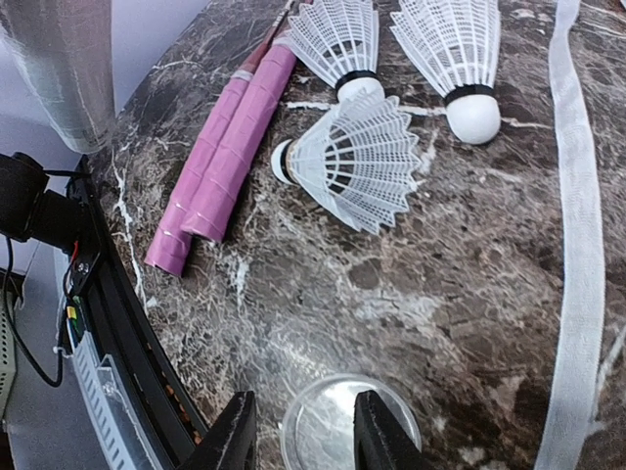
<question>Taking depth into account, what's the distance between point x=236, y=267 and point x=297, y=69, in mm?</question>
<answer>About 161 mm.</answer>
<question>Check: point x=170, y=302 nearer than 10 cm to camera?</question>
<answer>No.</answer>
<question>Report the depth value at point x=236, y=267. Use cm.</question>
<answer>About 20.4 cm.</answer>
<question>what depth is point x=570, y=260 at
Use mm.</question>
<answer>About 109 mm.</answer>
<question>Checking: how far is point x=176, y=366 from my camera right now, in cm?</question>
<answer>About 20.2 cm.</answer>
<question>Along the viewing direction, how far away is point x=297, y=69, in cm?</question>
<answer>About 24.3 cm.</answer>
